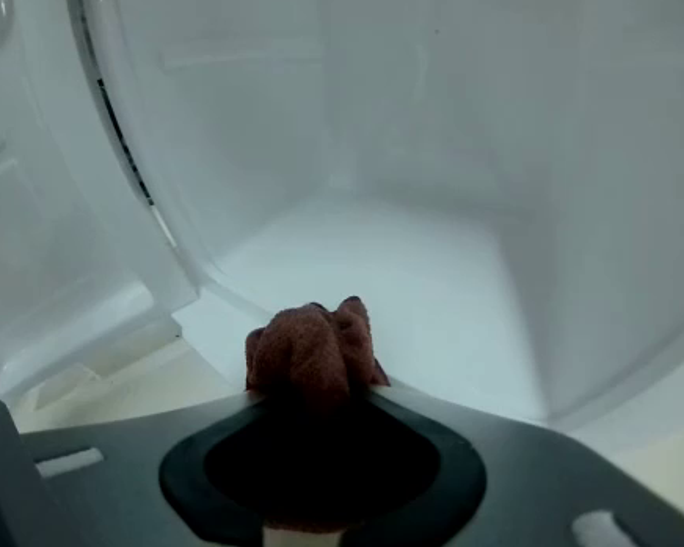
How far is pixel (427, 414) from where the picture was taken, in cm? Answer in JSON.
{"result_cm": 8}
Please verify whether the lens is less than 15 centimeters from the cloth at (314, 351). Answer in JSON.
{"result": true}
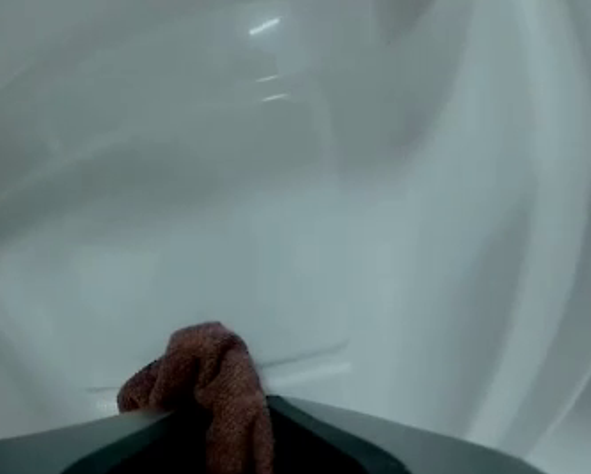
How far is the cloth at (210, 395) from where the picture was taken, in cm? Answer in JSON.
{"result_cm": 9}
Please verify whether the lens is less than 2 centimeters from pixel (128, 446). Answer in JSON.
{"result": false}
